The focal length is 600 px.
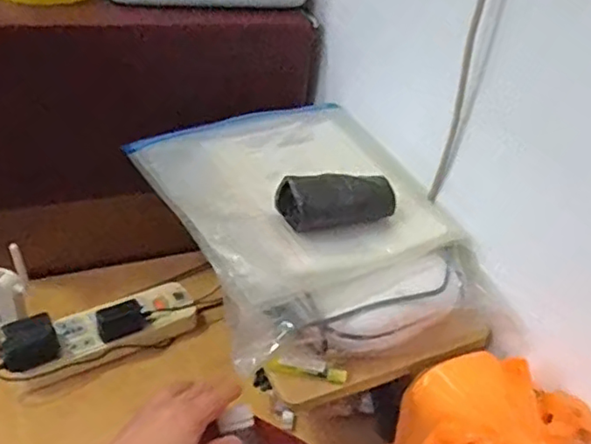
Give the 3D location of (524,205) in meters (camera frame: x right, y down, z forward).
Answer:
(0.226, -0.016, 0.594)

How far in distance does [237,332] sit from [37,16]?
0.53 m

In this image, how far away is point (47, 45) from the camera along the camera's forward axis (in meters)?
0.76

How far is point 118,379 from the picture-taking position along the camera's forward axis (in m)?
0.81

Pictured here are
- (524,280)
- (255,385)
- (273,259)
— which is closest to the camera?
(273,259)

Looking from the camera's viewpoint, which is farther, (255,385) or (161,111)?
(161,111)

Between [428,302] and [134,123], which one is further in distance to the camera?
[134,123]

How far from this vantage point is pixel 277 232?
1.850ft

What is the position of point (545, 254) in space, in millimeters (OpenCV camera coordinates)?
(244, 32, 591)

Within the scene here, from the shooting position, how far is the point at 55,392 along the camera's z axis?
75.2 centimetres

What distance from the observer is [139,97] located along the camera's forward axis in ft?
2.87

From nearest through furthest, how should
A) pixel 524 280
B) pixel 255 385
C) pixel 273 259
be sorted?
pixel 273 259 → pixel 524 280 → pixel 255 385

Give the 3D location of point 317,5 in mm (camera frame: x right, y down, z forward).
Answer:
(33, -322, 899)

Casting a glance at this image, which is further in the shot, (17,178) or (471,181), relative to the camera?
(17,178)

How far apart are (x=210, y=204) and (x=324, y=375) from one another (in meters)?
0.25

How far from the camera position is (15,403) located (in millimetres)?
723

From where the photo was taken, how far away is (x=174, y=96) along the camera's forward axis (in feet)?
2.95

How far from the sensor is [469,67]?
56.8 centimetres

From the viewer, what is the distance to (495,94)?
0.57 meters

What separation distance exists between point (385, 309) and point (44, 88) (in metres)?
0.54

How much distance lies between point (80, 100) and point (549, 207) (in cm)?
61.6

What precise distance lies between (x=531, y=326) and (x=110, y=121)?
62.5 centimetres

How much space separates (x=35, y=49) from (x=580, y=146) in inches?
25.00
